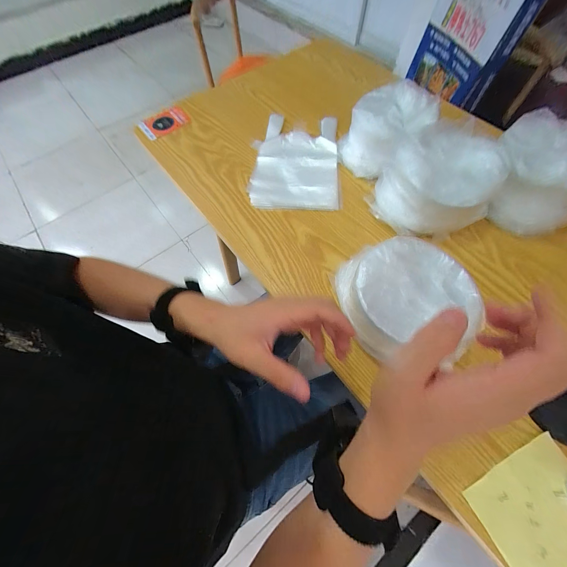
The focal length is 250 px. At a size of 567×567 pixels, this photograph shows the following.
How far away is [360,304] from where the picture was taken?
0.973ft

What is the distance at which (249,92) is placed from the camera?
630mm

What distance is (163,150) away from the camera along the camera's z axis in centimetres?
53.6

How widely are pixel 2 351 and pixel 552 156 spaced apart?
0.807 meters

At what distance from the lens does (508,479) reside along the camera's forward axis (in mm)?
283

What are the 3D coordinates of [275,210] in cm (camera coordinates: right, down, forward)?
(-1.5, -13.5, 46.1)

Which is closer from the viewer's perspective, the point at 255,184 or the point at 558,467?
the point at 558,467

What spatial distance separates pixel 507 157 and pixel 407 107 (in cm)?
19.2

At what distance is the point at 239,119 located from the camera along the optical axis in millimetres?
585

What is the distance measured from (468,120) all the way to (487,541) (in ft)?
1.810

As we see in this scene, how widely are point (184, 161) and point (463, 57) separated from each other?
0.988 m

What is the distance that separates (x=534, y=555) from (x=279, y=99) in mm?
992

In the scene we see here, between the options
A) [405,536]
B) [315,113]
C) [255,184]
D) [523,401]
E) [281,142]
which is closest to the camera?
[523,401]

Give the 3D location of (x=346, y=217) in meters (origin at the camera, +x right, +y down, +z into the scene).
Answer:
(0.114, -0.119, 0.449)

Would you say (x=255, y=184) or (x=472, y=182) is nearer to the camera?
(x=472, y=182)

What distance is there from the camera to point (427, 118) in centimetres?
42.9

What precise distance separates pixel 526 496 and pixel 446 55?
123.2 cm

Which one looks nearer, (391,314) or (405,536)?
(391,314)

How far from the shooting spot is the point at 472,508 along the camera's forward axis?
10.74 inches

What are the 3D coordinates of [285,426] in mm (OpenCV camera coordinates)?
(3, 275, 476)

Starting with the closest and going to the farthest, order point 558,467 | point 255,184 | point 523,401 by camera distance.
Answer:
point 523,401, point 558,467, point 255,184

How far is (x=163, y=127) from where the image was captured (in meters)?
0.581

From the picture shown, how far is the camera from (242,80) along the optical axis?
0.674 m
